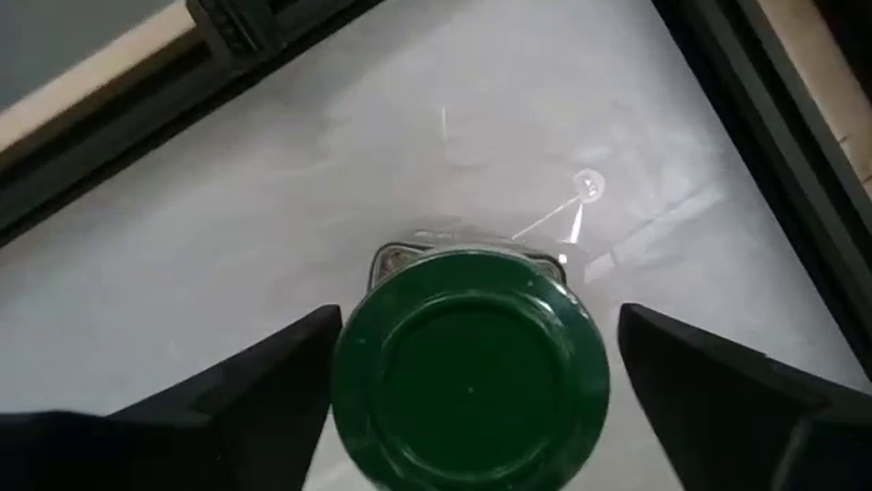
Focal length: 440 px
(1) from the fingertips, is the green-lid jar at (469, 368) under 8 centimetres away
Write 1 for yes and 0 for no.
Solution: 1
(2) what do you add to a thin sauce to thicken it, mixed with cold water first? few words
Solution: Cornstarch, as a slurry
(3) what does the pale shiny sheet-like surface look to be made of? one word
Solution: Plastic
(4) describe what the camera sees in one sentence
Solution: A jar with a round green lid sits between two dark gripper fingers, over a pale shiny surface with dark rails along the upper left and right.
